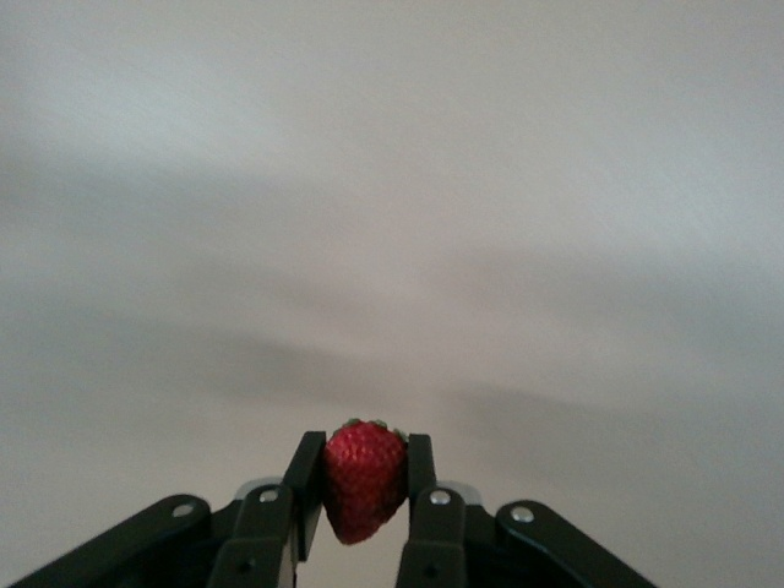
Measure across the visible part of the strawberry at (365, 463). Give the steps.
True size ≈ 3.3 cm
Opposite edges: (364, 421), (367, 538)
Size in the image = sqrt((367 - 364)^2 + (538 - 421)^2) = 117 px
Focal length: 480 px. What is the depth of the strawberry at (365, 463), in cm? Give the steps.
Depth = focal length * true size / size in the image = 480 * 3.3 / 117 = 13.5 cm
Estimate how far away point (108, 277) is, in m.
0.237
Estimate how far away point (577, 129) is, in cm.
21.0
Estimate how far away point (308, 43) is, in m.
0.210
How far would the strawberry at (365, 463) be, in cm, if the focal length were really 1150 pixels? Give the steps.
Depth = focal length * true size / size in the image = 1150 * 3.3 / 117 = 32.4 cm
